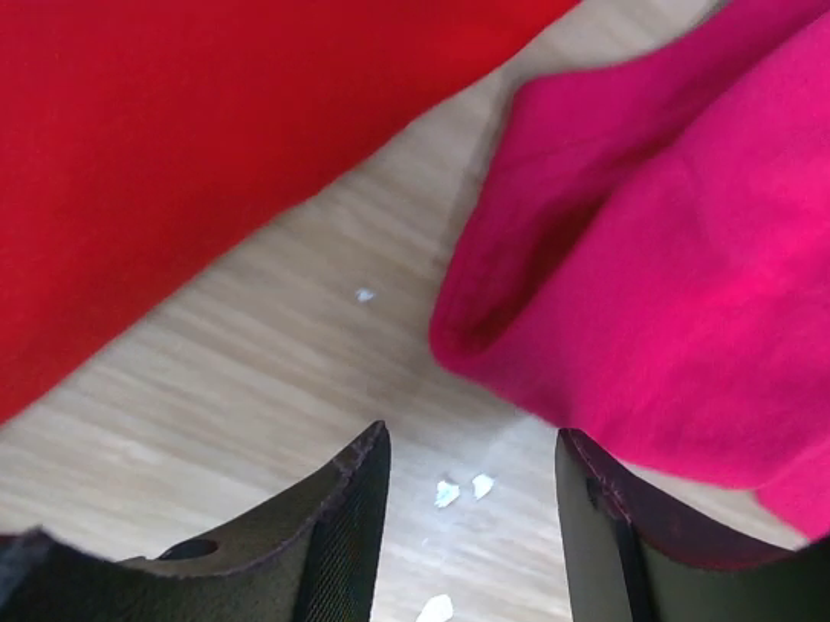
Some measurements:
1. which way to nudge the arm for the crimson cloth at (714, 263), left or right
Right
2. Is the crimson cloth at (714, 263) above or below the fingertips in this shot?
Above
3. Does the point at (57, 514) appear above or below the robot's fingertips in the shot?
Below
